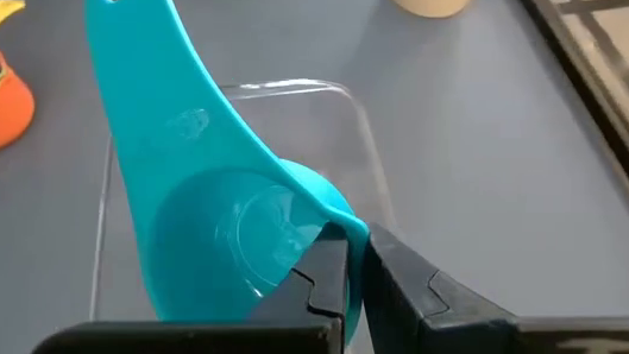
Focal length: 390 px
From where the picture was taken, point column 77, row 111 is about 14.4 in away.
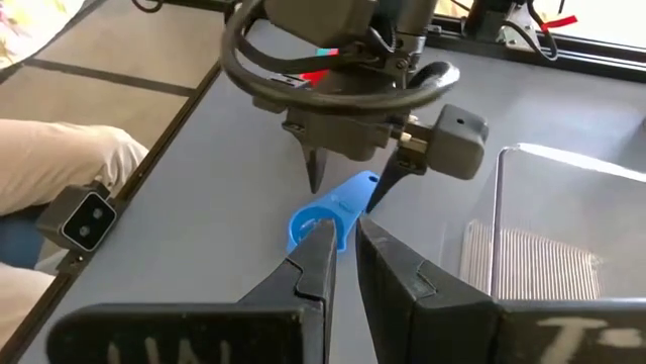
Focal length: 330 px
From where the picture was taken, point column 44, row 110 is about 58.5 in away.
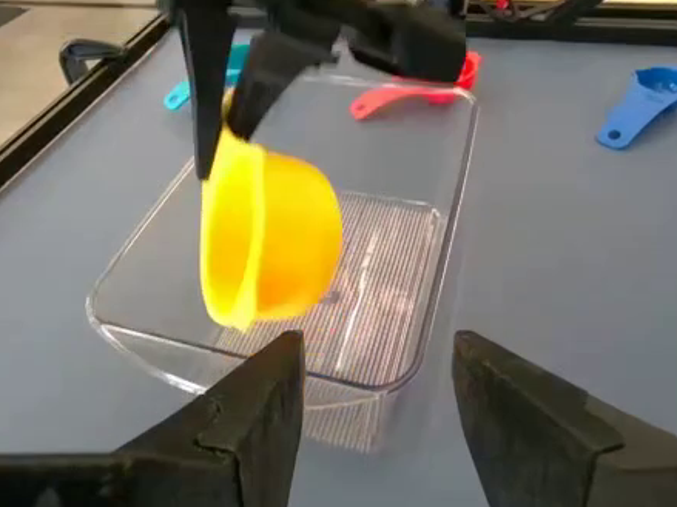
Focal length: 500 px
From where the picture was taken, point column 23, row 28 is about 123.8 in away.
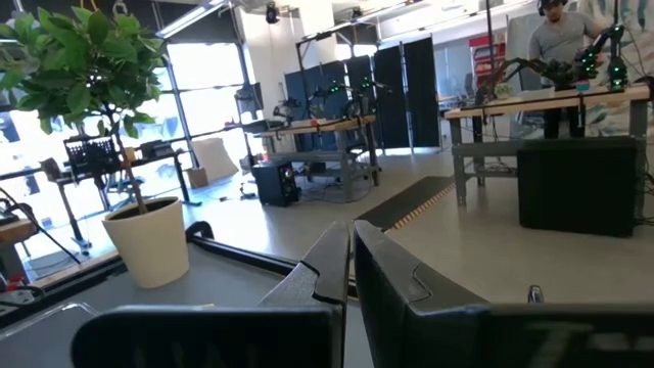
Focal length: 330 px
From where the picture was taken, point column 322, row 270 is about 2.8 in away.
